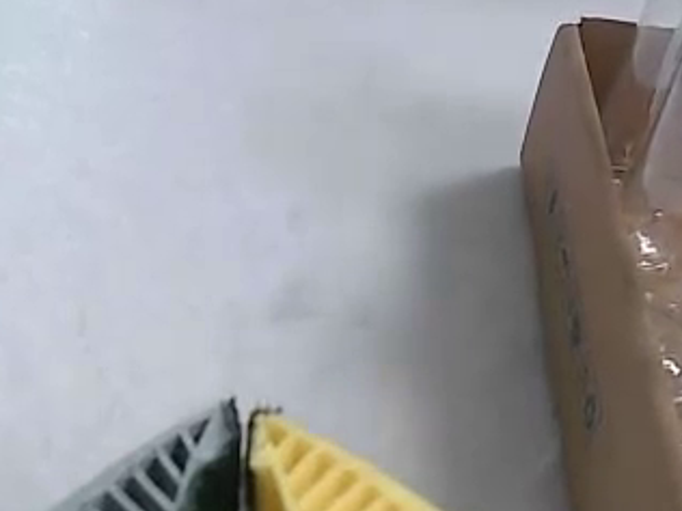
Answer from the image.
The z-distance from the camera to the point at x=454, y=406 is 24.2 centimeters.
Checking the point at x=188, y=152 against the point at x=516, y=412, the farther from the camera turns out to be the point at x=188, y=152.
The camera's distance to the point at x=212, y=214 comes out to 27.8 centimeters.
The estimated distance from the point at x=212, y=214 to the point at x=421, y=145 is 7.4 centimeters.
The direct distance between the point at x=188, y=152 and the point at x=516, y=412 works out to 12.5 centimeters.
The camera's distance to the point at x=553, y=80 comes out to 28.2 centimeters.
The camera sees the point at x=538, y=164 at a depth of 28.6 centimeters.
